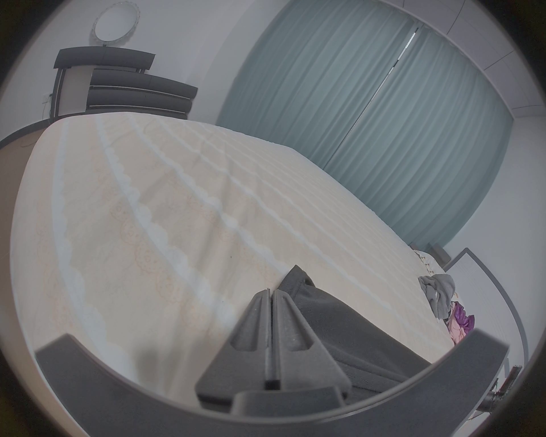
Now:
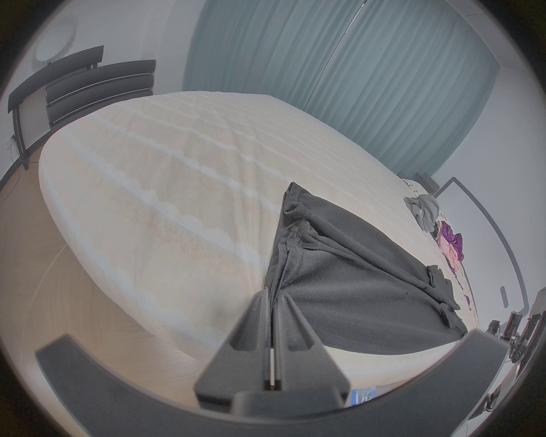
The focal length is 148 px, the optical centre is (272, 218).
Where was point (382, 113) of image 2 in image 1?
[400, 179]
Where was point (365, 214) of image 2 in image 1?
[378, 318]
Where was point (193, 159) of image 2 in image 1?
[149, 209]
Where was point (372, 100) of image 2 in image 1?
[391, 166]
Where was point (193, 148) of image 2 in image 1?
[161, 191]
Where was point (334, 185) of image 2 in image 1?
[345, 272]
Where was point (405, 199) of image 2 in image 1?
[420, 279]
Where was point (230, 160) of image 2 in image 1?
[200, 222]
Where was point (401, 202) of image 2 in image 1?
[415, 284]
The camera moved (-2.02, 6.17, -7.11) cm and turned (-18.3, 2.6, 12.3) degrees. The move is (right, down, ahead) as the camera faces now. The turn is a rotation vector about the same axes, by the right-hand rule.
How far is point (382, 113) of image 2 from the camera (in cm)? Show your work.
In image 1: (400, 179)
Lens distortion: too large to triangulate
Depth ≈ 105.1 cm
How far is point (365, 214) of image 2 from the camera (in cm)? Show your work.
In image 1: (378, 318)
Lens distortion: too large to triangulate
Depth ≈ 27.7 cm
